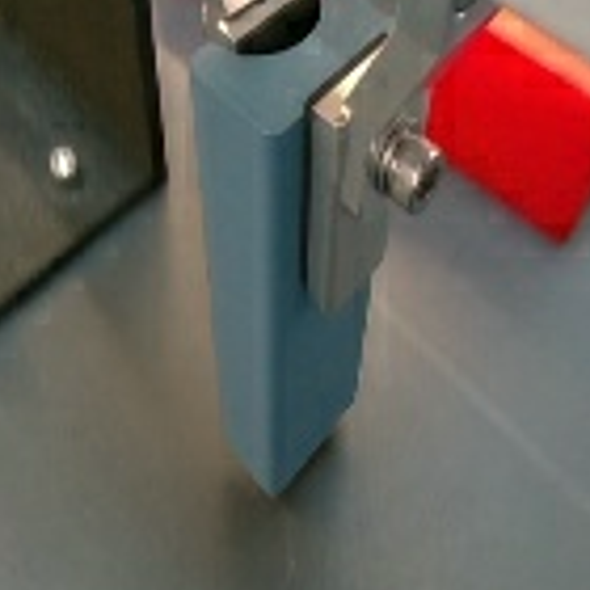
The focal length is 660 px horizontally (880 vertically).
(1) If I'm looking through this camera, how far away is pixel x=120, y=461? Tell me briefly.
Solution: It's about 20.2 centimeters away.
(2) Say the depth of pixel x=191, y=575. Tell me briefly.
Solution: The camera is 18.6 centimeters from pixel x=191, y=575.
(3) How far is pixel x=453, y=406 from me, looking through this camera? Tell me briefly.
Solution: Estimated at 21.9 centimeters.
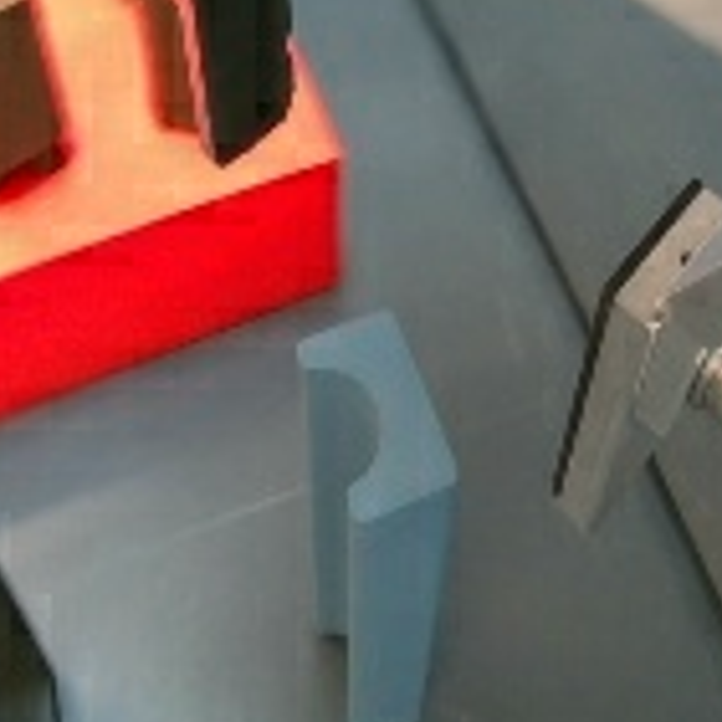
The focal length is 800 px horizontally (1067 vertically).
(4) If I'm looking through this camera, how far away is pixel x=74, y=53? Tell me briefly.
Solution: It's about 31.6 centimeters away.
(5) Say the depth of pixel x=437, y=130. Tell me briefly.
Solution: The camera is 37.6 centimeters from pixel x=437, y=130.
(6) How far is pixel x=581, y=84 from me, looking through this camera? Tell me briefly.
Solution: Estimated at 33.4 centimeters.
